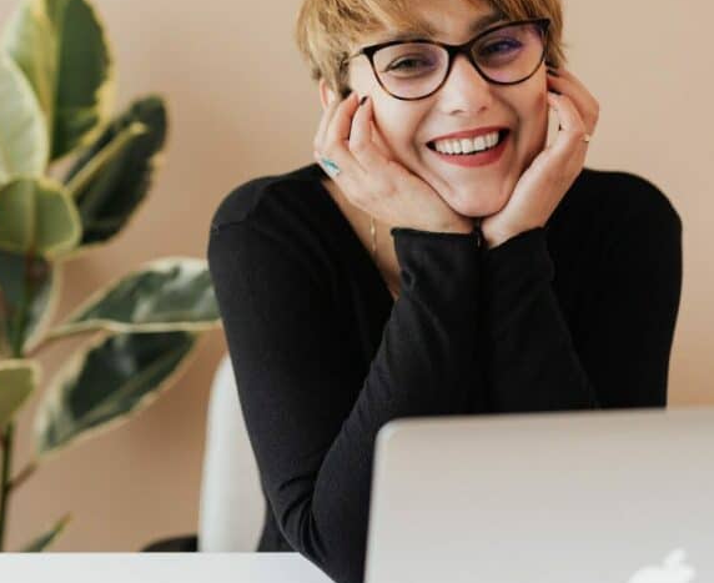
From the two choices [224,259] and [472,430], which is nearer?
[472,430]

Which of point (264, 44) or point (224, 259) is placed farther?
point (264, 44)

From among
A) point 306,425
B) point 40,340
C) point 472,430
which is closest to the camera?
point 472,430

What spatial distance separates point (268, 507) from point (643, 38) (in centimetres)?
138

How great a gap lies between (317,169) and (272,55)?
33.6 inches

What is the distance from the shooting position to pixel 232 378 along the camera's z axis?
1.50 m

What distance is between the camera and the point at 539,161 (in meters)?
1.30

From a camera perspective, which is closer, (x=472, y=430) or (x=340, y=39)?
(x=472, y=430)

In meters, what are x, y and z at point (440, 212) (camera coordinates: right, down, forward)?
(0.09, -0.08, 1.27)

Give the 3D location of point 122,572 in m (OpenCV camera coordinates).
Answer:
(-0.22, 0.27, 1.16)

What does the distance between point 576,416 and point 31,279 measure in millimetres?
1496

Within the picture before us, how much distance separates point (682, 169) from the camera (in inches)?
95.2

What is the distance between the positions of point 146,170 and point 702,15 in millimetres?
1127

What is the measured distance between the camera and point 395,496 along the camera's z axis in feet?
2.36

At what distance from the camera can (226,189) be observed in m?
2.32

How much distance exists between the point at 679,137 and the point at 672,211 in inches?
37.7

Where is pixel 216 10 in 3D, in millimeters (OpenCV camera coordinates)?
(-262, -523, 2256)

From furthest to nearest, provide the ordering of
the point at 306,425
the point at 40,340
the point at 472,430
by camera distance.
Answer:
1. the point at 40,340
2. the point at 306,425
3. the point at 472,430

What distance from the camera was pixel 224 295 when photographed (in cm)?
133

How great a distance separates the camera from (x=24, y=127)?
6.40 feet

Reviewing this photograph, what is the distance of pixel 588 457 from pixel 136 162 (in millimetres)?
1497

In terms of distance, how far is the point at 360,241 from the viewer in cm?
144

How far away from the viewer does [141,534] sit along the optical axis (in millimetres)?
2403
